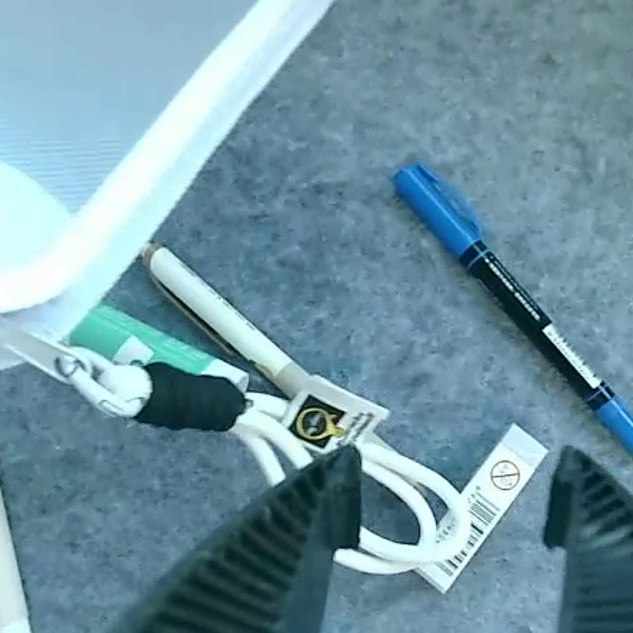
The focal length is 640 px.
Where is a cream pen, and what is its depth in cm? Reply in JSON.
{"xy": [217, 317], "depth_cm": 23.4}
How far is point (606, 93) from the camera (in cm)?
26.5
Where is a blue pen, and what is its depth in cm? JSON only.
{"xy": [525, 307], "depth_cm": 23.8}
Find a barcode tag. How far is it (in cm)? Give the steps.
Position in the image: (489, 493)
Endpoints: (464, 498), (498, 522)
Apparent span = sqrt((498 - 464)**2 + (522 - 498)**2) = 42 px
Physical span ~ 1.4 cm
Depth = focal length * physical span / apparent span = 640 * 1.4 / 42 = 21.3 cm
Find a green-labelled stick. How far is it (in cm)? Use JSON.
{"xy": [125, 332], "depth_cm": 22.4}
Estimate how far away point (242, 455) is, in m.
0.235
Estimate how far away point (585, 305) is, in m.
0.249
